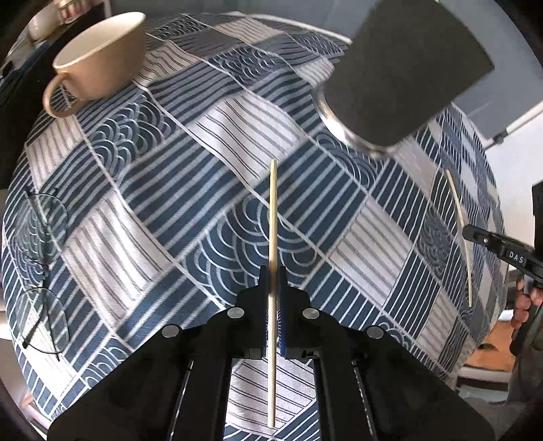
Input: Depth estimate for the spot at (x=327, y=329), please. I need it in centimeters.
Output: ~6.8 cm
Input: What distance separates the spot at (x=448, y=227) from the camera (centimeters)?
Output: ~20.3 cm
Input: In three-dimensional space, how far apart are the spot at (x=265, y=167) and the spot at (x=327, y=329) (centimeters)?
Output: ~12.1 cm
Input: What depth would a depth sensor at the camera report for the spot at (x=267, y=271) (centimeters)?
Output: ~11.2 cm
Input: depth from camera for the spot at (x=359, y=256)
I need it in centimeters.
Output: ~15.7 cm
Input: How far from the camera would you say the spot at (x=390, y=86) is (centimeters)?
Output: ~11.5 cm
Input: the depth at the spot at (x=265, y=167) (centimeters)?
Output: ~15.4 cm
